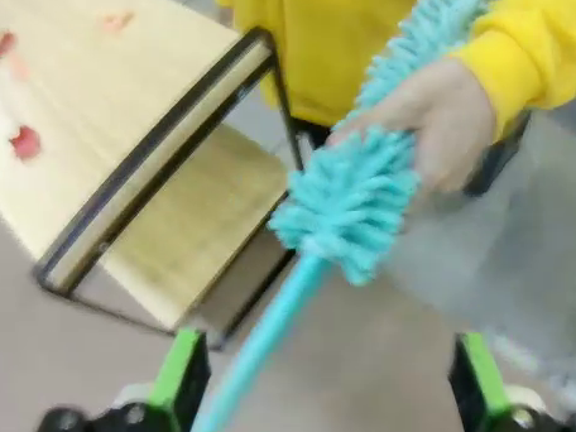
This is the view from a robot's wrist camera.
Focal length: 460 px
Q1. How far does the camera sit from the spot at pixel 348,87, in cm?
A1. about 66 cm

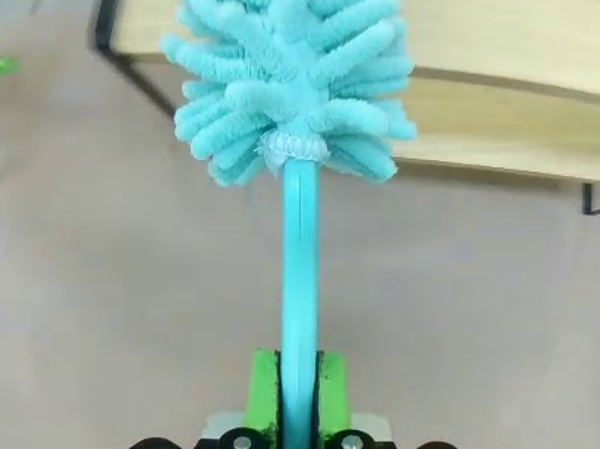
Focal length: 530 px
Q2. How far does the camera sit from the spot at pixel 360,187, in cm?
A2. about 57 cm

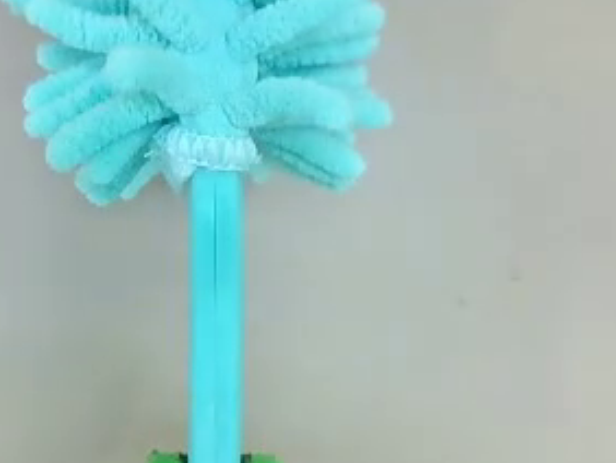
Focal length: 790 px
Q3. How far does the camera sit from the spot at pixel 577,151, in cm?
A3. about 33 cm

